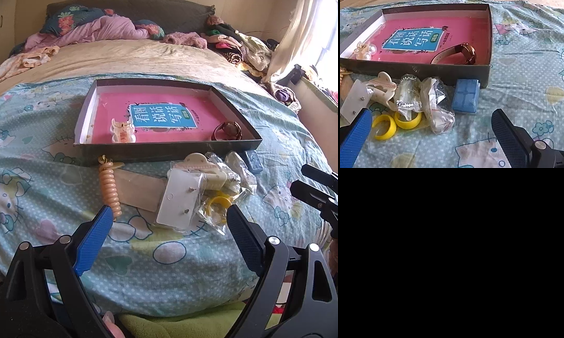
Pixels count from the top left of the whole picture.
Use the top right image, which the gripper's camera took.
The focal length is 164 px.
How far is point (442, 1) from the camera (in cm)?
49.9
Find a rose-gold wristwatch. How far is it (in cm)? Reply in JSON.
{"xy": [470, 53], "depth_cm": 24.3}
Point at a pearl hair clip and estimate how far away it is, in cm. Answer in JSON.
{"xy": [365, 49], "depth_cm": 30.1}
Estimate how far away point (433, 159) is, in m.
0.165
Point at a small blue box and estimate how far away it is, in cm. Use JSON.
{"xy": [466, 96], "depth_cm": 19.9}
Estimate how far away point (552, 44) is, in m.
0.256
